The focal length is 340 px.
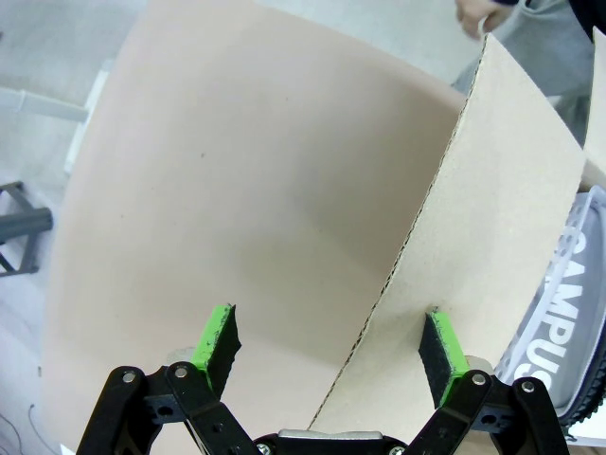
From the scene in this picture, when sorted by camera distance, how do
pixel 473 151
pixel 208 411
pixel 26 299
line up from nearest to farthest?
pixel 208 411
pixel 473 151
pixel 26 299

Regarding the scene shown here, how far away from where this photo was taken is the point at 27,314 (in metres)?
1.27

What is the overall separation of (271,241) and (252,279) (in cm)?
3.7

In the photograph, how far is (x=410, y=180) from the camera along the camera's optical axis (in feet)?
0.89

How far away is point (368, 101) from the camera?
26.4cm

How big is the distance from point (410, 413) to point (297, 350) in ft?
0.49

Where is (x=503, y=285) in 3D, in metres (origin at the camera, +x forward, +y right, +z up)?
(0.159, 0.106, -0.028)

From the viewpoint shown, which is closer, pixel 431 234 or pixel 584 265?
pixel 431 234

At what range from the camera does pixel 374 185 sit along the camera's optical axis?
274 millimetres

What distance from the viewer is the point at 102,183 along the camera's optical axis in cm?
28.5

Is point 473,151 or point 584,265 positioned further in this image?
point 584,265

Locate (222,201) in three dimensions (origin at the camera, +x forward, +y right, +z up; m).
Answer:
(0.282, -0.067, 0.026)

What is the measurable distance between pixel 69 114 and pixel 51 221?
47.4cm

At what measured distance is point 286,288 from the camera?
29.0cm

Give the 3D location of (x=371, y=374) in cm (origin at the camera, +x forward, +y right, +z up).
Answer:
(14.1, 3.0, -6.3)

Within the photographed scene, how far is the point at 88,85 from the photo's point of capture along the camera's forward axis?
112.8 cm

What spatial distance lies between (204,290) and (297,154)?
0.469 ft

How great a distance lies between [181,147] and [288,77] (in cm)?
10.8

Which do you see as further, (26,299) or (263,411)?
(26,299)

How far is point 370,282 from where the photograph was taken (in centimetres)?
28.5

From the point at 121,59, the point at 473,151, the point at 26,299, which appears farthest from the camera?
the point at 26,299

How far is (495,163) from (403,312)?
0.252ft

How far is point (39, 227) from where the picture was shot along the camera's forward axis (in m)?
1.17
